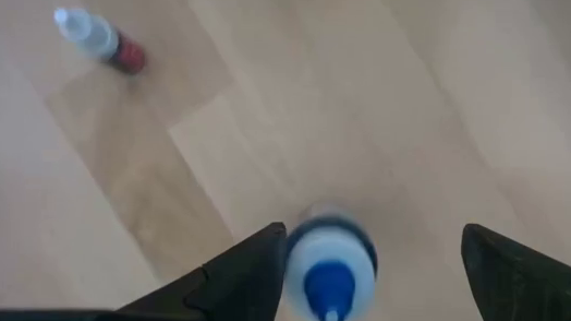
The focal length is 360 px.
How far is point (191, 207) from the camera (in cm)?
19.3
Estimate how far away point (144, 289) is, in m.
0.192
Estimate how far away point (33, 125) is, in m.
0.190
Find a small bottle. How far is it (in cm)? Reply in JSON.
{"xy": [87, 30], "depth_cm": 15.6}
